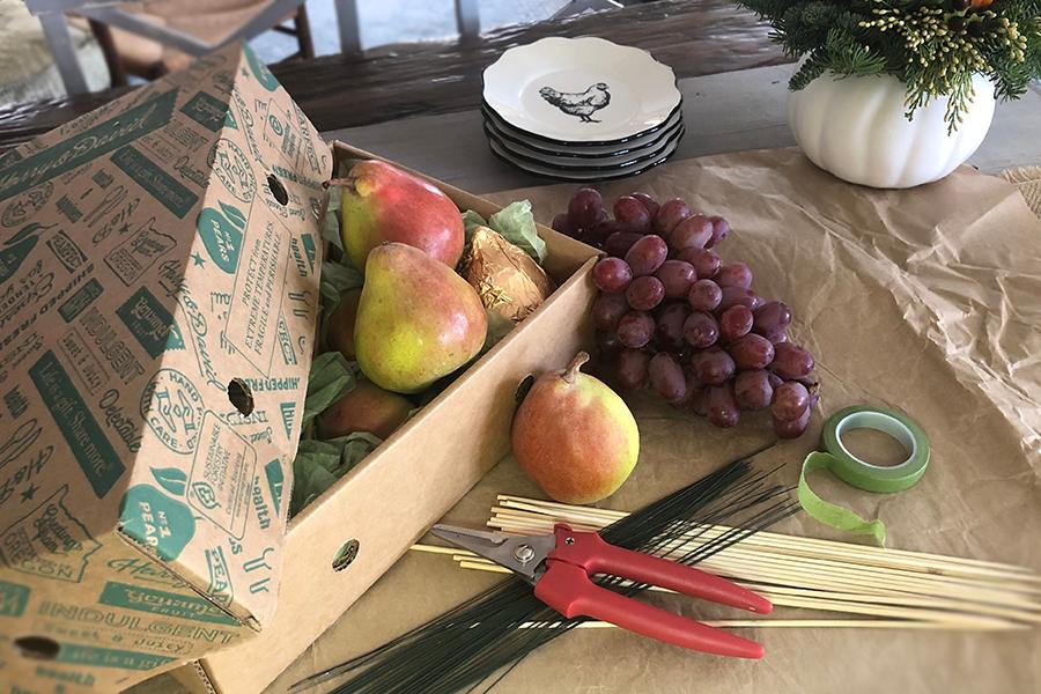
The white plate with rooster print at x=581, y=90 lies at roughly 110 cm from the camera.
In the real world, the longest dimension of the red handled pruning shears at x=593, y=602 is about 19 cm.
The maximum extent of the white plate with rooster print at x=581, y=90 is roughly 15 cm.
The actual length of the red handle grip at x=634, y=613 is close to 12 cm.
